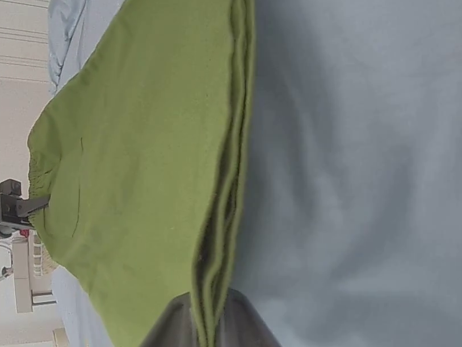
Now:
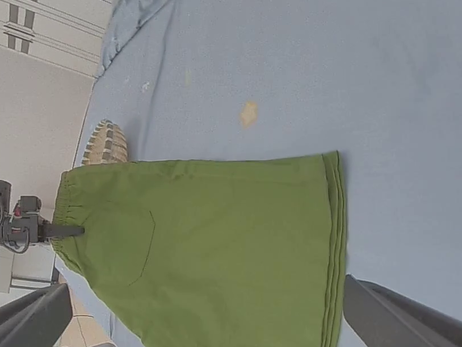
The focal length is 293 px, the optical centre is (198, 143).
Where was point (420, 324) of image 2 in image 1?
on the gripper
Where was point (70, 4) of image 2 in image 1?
[15, 19]
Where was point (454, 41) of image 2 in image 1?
[413, 101]
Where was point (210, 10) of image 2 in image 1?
[102, 21]
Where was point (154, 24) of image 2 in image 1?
[76, 35]
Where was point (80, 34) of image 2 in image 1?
[36, 46]
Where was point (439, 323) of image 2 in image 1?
on the gripper
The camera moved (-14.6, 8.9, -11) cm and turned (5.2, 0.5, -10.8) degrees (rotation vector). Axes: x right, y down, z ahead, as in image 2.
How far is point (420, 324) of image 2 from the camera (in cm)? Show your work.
Match in image 1: it moves with the camera, so can't triangulate
Estimated depth ≈ 5.4 cm
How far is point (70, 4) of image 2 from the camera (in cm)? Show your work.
Match in image 1: (15, 19)
Lens distortion: too large to triangulate
Estimated depth ≈ 166.6 cm
